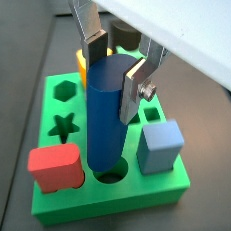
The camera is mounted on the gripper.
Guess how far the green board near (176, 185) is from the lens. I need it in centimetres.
It's 22.7 cm away.
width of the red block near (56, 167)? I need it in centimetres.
Something like 6.3 cm.
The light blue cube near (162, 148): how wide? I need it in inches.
It's about 2.5 in across.
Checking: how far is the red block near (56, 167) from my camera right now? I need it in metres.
Close to 0.191 m.
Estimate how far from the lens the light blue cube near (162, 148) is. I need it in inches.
Its depth is about 7.9 in.
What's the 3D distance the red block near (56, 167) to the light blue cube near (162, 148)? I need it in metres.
Close to 0.134 m.
